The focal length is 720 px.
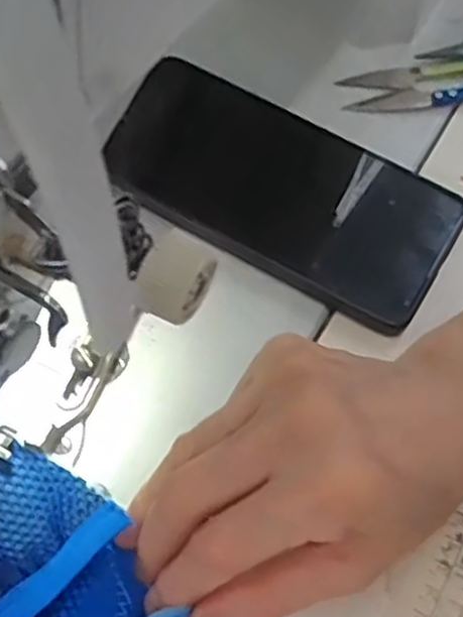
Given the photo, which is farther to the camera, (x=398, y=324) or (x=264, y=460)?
(x=398, y=324)

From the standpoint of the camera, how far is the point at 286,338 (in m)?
0.245

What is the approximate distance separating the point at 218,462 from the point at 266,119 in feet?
0.615

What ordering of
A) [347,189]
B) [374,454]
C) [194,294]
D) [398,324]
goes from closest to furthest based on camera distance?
[194,294]
[374,454]
[398,324]
[347,189]

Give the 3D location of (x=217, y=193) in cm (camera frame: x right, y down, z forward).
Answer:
(-0.7, -5.2, 33.9)

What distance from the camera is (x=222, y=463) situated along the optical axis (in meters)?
0.218

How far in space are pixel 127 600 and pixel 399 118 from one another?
0.260 m

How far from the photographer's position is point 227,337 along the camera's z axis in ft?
0.999

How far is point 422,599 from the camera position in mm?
252

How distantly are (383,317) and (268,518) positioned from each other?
0.124 meters

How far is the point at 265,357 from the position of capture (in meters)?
0.244

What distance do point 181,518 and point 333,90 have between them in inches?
9.30

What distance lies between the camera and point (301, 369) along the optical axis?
222 mm

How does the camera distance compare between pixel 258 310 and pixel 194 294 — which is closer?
pixel 194 294

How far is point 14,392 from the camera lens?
279 mm

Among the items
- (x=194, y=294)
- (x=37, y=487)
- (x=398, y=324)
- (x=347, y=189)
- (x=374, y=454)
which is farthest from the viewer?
(x=347, y=189)

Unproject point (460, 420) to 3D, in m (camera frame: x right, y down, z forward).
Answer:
(0.077, 0.038, 0.237)

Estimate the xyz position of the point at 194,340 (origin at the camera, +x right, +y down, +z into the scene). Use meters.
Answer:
(-0.016, 0.014, 0.305)

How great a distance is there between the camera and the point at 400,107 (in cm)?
36.9

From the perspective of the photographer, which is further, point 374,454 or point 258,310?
point 258,310

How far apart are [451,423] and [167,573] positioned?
10.6cm

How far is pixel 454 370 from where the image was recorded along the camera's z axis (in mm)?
254

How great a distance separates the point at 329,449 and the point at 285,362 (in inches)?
1.42
